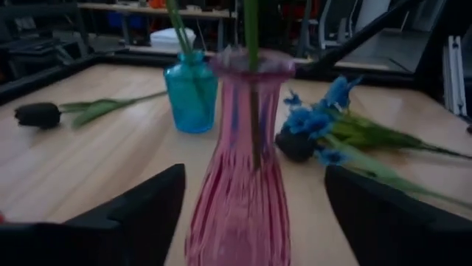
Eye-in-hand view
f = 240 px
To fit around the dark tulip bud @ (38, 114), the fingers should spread 30 millimeters.
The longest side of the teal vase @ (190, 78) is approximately 99 millimeters.
